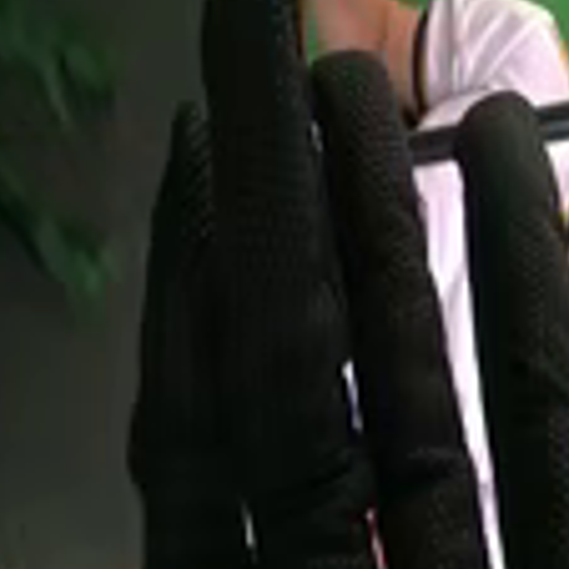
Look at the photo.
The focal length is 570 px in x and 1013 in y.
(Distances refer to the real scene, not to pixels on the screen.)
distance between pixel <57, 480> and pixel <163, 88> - 13 centimetres.
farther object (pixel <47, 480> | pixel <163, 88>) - Pixel <163, 88>.
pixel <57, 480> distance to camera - 24 centimetres.
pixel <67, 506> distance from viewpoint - 24 centimetres.
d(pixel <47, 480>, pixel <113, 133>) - 9 centimetres.
